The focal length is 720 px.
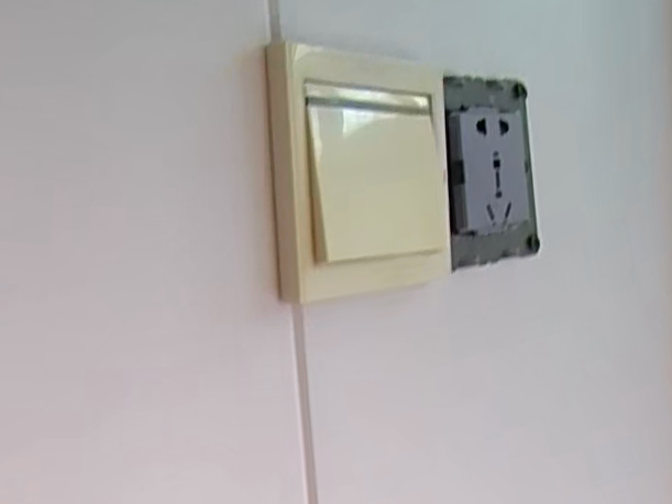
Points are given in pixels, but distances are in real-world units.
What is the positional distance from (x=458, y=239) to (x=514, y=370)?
0.527 ft

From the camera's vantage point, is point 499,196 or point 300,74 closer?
point 300,74

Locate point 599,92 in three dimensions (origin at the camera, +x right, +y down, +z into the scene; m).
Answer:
(0.171, -0.103, 0.472)

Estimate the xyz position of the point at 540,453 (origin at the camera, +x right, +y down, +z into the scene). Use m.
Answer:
(0.132, 0.130, 0.467)

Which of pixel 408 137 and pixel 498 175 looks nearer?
pixel 408 137

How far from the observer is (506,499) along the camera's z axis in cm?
47.0

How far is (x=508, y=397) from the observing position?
45.3 centimetres

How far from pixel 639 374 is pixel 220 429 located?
0.302m

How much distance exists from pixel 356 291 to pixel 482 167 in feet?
0.317

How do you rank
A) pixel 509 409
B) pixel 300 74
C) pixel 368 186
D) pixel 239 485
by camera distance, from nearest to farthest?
1. pixel 300 74
2. pixel 368 186
3. pixel 239 485
4. pixel 509 409

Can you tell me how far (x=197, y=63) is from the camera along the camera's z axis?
26.7 cm

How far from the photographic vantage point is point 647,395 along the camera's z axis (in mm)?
471

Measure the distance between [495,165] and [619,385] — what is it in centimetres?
21.8

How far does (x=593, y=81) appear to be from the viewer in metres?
0.468

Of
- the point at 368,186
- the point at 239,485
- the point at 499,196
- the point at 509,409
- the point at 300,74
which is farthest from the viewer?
the point at 509,409

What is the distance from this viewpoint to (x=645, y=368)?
18.46 inches

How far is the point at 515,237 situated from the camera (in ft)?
1.117

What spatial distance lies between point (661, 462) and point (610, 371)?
0.074 m

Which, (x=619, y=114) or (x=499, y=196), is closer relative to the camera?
(x=499, y=196)

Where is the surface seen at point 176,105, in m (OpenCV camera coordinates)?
(-0.063, -0.058, 0.282)

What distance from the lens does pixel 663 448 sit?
0.476m

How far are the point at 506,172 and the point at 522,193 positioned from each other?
1.7 cm

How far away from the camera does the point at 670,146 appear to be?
1.678ft
